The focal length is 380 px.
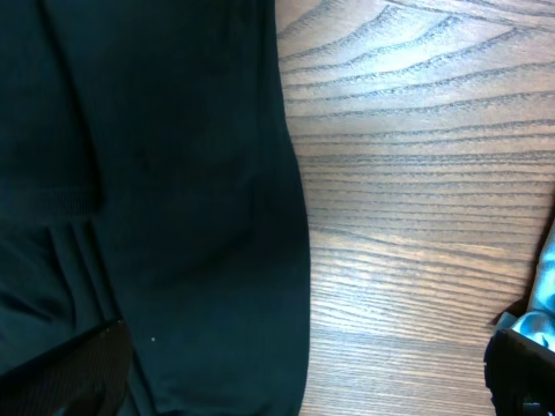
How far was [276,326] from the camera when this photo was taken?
0.238 metres

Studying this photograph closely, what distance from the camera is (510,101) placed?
0.187 m

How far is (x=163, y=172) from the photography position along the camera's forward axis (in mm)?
201

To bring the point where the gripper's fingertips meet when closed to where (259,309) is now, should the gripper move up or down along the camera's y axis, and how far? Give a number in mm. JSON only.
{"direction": "down", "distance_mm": 28}

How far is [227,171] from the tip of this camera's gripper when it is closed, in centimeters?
12.3

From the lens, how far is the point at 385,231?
218mm

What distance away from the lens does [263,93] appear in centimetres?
19.0

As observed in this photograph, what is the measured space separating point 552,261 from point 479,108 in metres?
0.106

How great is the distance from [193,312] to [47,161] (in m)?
0.112

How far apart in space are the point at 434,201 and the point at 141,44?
0.565 ft

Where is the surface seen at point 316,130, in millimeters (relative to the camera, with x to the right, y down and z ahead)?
(21, -42, 201)

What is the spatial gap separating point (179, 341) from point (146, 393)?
0.157 ft

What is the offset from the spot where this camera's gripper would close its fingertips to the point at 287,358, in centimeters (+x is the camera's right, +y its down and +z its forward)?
(-0.1, 6.5, 15.1)

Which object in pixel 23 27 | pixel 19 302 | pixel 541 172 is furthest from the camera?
pixel 19 302

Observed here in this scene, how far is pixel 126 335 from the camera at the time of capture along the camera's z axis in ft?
0.317

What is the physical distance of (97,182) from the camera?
0.660 ft

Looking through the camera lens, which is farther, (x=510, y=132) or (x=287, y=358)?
(x=287, y=358)

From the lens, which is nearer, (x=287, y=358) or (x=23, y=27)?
(x=23, y=27)

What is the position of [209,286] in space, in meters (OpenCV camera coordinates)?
(-0.039, 0.046, 0.226)

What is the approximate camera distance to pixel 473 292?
0.229 meters

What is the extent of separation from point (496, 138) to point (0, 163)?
24.7 cm

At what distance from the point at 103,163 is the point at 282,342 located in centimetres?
14.9

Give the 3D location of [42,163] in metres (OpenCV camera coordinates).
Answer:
(-0.110, -0.021, 0.185)

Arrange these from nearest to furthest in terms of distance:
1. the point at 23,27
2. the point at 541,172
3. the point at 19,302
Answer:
the point at 23,27 < the point at 541,172 < the point at 19,302

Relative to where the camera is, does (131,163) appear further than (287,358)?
No

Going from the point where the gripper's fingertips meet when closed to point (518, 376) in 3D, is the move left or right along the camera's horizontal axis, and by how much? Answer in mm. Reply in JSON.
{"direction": "right", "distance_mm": 45}

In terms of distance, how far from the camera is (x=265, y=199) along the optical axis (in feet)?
0.684
